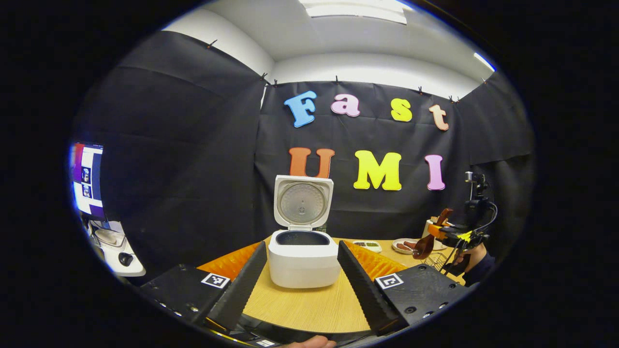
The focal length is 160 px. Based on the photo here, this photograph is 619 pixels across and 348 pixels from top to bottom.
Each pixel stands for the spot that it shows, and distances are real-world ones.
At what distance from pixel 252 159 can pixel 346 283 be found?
3.269ft

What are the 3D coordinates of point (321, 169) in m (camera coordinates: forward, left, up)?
(1.007, -0.088, 0.047)

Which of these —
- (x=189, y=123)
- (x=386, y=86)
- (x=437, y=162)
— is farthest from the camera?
(x=386, y=86)

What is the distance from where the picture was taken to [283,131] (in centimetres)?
108.8

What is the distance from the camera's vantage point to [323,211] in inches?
24.57

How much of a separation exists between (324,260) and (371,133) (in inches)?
37.19

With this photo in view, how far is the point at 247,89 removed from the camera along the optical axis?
2.947 feet

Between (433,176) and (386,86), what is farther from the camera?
(386,86)

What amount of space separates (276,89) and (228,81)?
492 millimetres

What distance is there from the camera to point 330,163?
1.005 metres

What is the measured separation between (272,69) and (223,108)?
4.033 ft

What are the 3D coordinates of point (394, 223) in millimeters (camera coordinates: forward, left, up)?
(863, -567, -355)

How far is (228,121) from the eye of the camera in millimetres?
823

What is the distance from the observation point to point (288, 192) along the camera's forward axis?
1.931 ft

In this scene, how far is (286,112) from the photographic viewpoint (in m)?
1.111

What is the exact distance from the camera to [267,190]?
1056 millimetres

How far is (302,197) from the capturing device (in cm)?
60.5

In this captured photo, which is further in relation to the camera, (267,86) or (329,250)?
(267,86)

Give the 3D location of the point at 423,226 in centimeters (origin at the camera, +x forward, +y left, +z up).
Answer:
(78.3, -78.4, -39.7)

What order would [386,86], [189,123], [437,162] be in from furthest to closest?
[386,86]
[437,162]
[189,123]

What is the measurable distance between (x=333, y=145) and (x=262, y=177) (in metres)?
0.554

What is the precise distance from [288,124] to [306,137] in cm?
18.8
